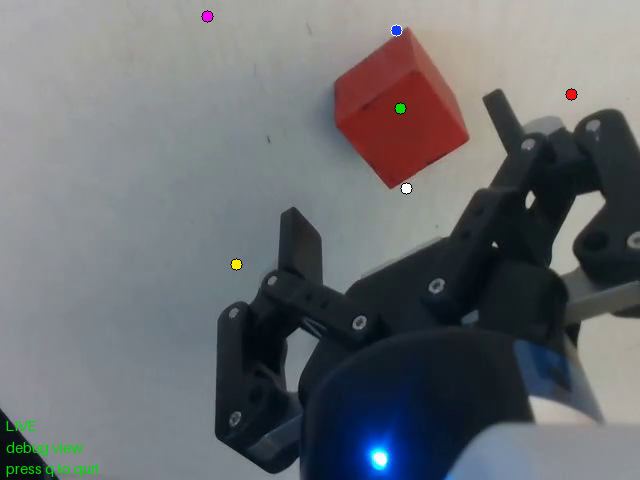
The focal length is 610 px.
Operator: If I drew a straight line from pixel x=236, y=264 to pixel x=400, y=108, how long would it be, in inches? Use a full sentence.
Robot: The distance of pixel x=236, y=264 from pixel x=400, y=108 is about 7.2 inches.
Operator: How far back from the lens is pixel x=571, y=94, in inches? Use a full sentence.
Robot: By my estimate, pixel x=571, y=94 is 13.5 inches from the camera.
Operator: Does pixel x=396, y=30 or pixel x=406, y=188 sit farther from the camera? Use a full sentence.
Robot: Of the pair pixel x=396, y=30 and pixel x=406, y=188, the one farther out is pixel x=406, y=188.
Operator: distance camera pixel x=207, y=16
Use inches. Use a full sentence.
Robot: The z-distance from the camera to pixel x=207, y=16 is 12.6 inches.
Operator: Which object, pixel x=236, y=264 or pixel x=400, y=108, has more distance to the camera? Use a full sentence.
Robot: When pixel x=236, y=264 and pixel x=400, y=108 are compared by camera distance, the farther is pixel x=236, y=264.
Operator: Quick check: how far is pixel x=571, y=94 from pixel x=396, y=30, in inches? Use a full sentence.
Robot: Pixel x=571, y=94 and pixel x=396, y=30 sit about 4.2 inches from each other.
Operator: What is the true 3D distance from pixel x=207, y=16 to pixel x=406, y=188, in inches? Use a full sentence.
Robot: The 3D distance between pixel x=207, y=16 and pixel x=406, y=188 comes to 6.1 inches.
